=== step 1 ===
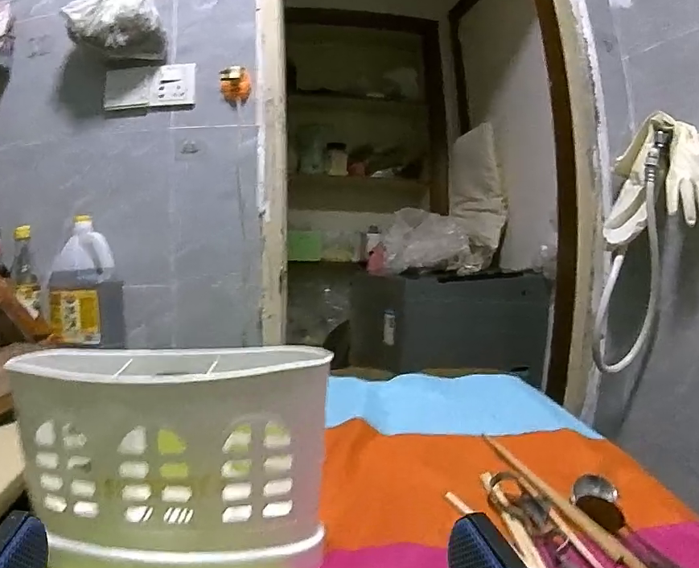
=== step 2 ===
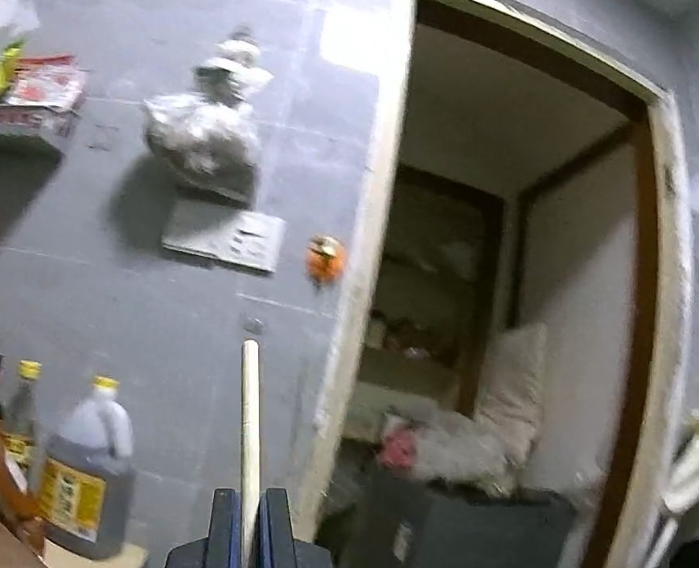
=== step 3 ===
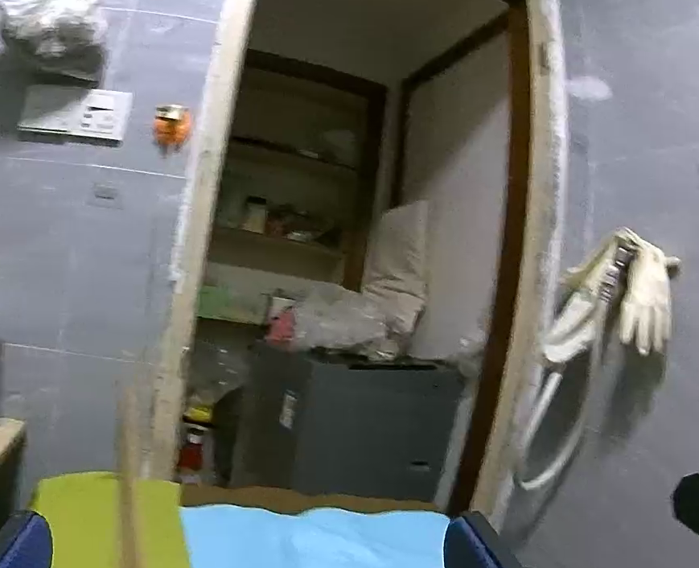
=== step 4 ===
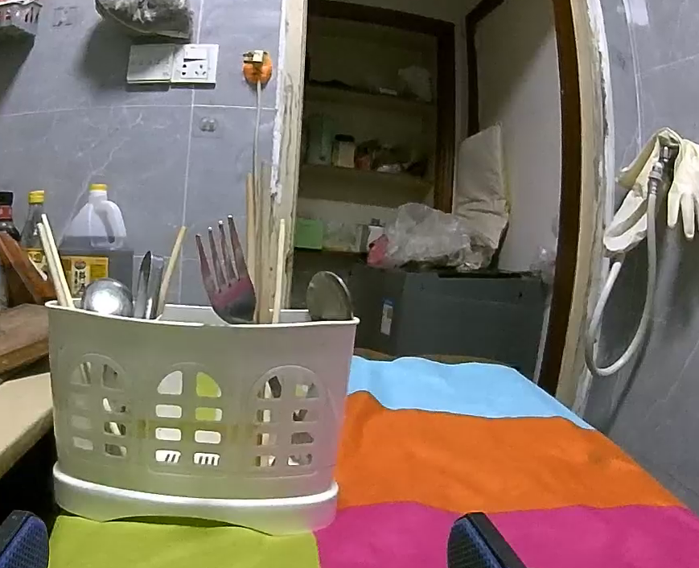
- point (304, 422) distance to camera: 0.27 m
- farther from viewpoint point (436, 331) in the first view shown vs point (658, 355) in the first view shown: point (436, 331) in the first view shown
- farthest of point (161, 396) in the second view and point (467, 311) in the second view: point (467, 311) in the second view
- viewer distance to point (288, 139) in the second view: 0.80 m
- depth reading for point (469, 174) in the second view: 2.24 m
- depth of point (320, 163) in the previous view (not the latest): 2.18 m
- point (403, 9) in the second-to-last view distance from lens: 1.85 m
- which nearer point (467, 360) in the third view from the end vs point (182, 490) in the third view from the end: point (182, 490) in the third view from the end
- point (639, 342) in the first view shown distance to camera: 0.94 m
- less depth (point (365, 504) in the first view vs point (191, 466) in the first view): point (191, 466) in the first view
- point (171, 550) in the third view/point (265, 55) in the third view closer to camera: point (171, 550) in the third view
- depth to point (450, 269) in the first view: 1.46 m
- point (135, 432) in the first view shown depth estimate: 0.22 m
